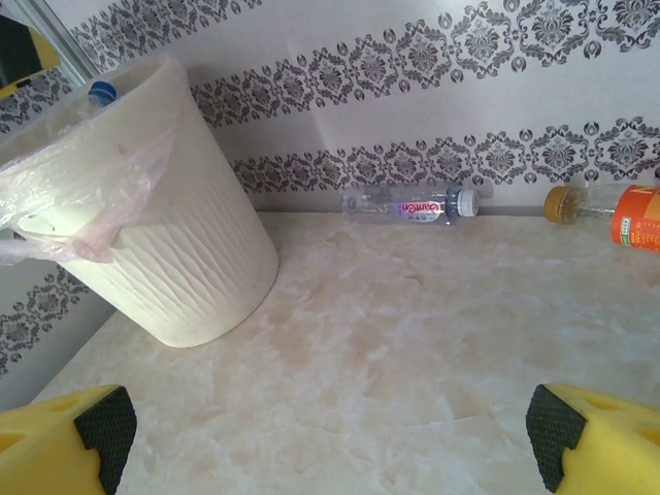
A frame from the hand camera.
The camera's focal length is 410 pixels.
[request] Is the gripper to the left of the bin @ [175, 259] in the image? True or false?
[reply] False
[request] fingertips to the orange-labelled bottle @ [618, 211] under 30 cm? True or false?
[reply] False
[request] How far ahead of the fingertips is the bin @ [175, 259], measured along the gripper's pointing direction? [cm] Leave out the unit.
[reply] 33.8
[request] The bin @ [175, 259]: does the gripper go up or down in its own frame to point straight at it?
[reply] down
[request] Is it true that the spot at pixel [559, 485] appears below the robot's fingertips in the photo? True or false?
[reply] True
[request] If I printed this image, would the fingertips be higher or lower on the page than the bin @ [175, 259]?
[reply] Lower
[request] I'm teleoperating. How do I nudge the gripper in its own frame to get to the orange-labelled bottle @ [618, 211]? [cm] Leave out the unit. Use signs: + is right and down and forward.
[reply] 26.6, 5.6, 28.0
